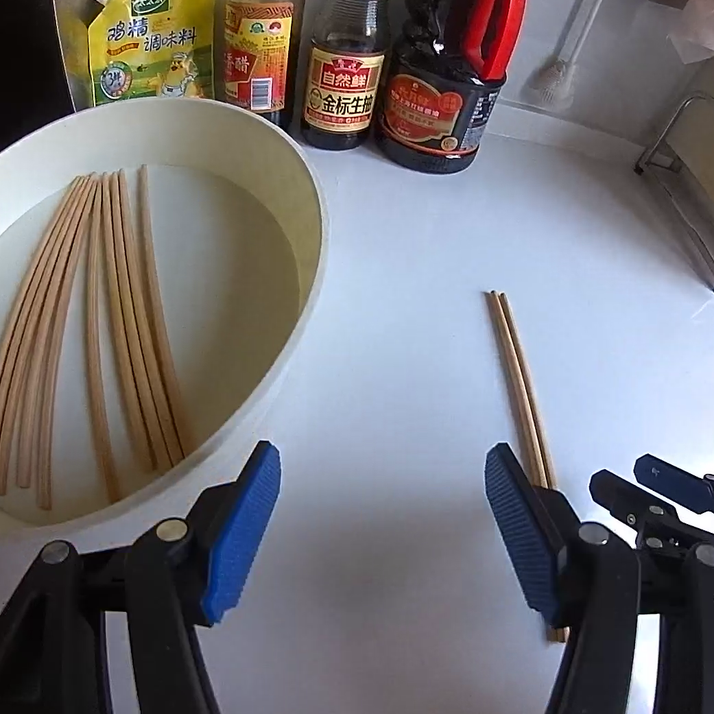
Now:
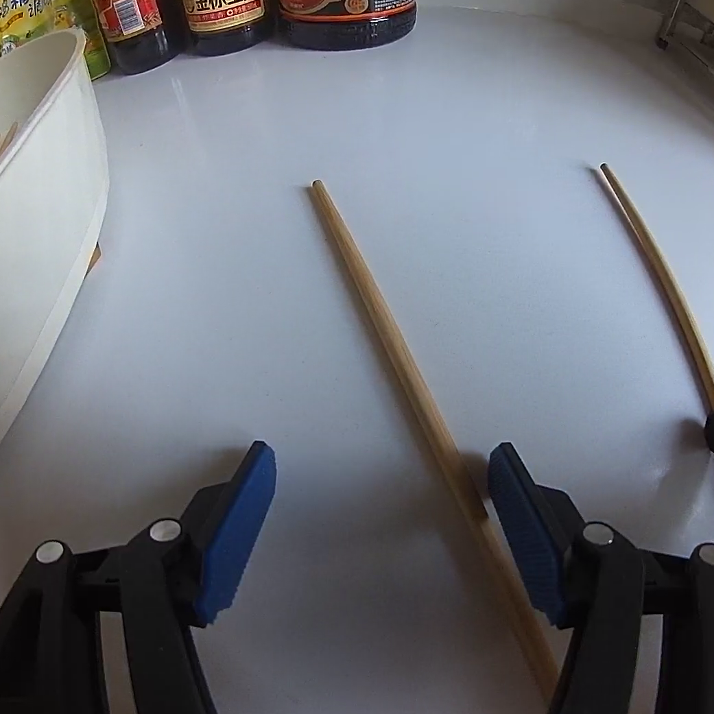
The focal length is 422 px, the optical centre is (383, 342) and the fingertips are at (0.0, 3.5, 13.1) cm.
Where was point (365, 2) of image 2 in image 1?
[455, 143]
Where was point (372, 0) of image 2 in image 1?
[460, 143]
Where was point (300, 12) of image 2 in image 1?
[404, 137]
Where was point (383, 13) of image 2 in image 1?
[463, 152]
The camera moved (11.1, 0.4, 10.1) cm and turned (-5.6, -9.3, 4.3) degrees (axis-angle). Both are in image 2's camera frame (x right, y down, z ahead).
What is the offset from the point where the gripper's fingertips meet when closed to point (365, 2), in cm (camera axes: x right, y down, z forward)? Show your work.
Match in image 1: (455, 143)
Lens distortion: too large to triangulate
Depth ≈ 20.3 cm
Right of the camera ≈ -1.1 cm
Down from the camera ≈ -21.6 cm
Offset = (right, down, depth) − fingertips = (-1.1, -21.6, 20.3) − (0.0, 3.5, 13.1) = (-1.1, -25.1, 7.2) cm
If I closed now, would that point be between the fingertips? no
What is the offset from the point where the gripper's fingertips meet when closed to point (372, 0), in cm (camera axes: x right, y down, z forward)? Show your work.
Match in image 1: (460, 143)
Lens distortion: too large to triangulate
Depth ≈ 20.3 cm
Right of the camera ≈ -0.7 cm
Down from the camera ≈ -21.8 cm
Offset = (right, down, depth) − fingertips = (-0.7, -21.8, 20.3) − (0.0, 3.5, 13.1) = (-0.7, -25.3, 7.2) cm
If I closed now, would that point be between the fingertips? no
